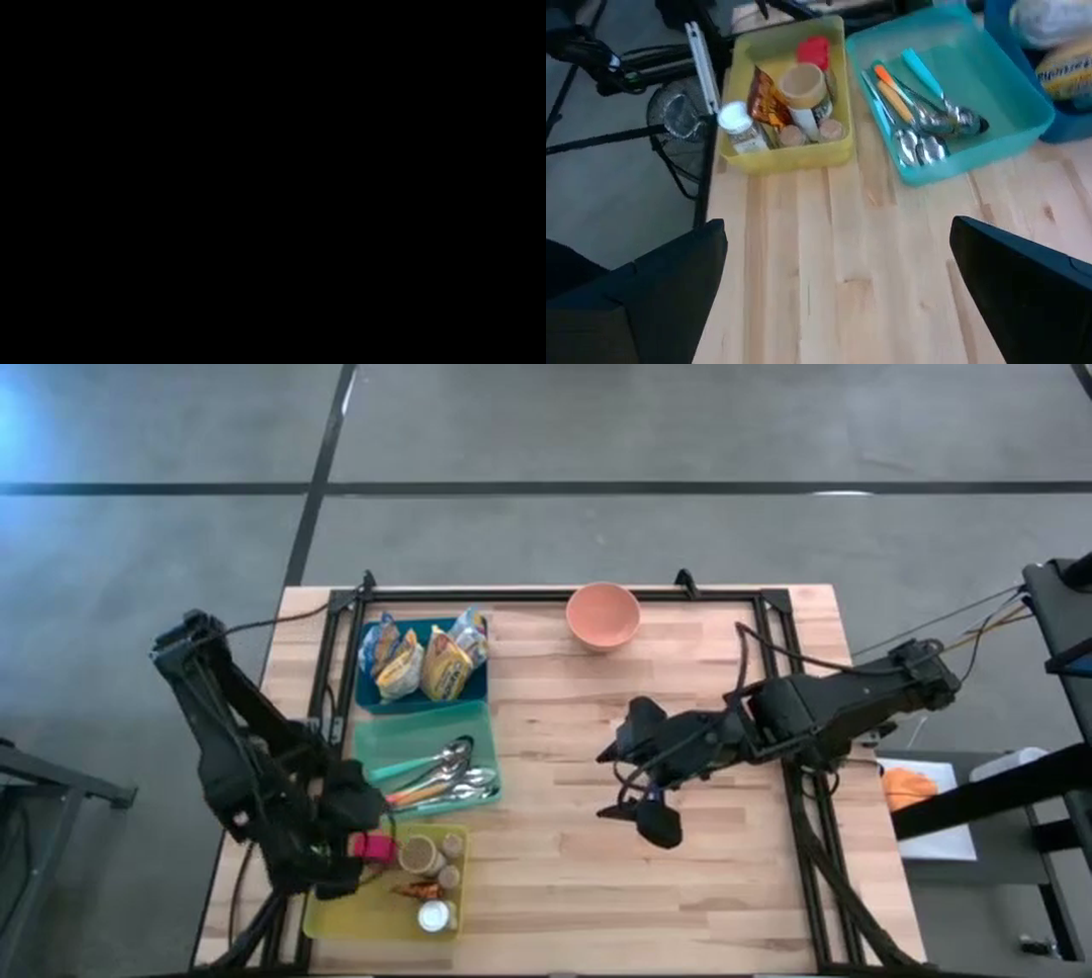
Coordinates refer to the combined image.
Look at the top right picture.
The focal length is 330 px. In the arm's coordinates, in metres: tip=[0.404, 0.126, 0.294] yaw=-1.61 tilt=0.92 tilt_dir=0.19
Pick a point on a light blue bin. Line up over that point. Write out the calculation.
Light blue bin: pixel (970, 152)
Going straight down, the gripper lands at: (905, 329)
Error right in the picture ≈ 0.100 m
Error up in the picture ≈ 0.180 m
Picture right, in the arm's axes = (cos(yaw), sin(yaw)) = (cos(-1.61), sin(-1.61)) = (-0.039, -0.999)
Picture up, in the arm's axes = (-sin(yaw), cos(yaw)) = (0.999, -0.039)
Move = error right × picture right + error up × picture up = 0.100 × (-0.039, -0.999) + 0.180 × (0.999, -0.039) = (0.176, -0.107) m
New position = tip + move = (0.404, 0.126) + (0.176, -0.107) = (0.580, 0.019) m
Distance to move = √(0.176² + (-0.107)²) = 0.206 m
Lined up to begin with (within 0.02 m)? 0.206 ≥ 0.02, so no
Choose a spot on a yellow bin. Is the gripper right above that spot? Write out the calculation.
Yellow bin: pixel (789, 155)
Going straight down, the gripper lands at: (905, 329)
Error right in the picture ≈ -0.120 m
Error up in the picture ≈ 0.214 m
Picture right, in the arm's axes = (cos(yaw), sin(yaw)) = (cos(-1.61), sin(-1.61)) = (-0.039, -0.999)
Picture up, in the arm's axes = (-sin(yaw), cos(yaw)) = (0.999, -0.039)
Move = error right × picture right + error up × picture up = -0.120 × (-0.039, -0.999) + 0.214 × (0.999, -0.039) = (0.218, 0.112) m
New position = tip + move = (0.404, 0.126) + (0.218, 0.112) = (0.622, 0.238) m
Distance to move = √(0.218² + 0.112²) = 0.245 m
Lined up (within 0.02 m)? 0.245 ≥ 0.02, so no
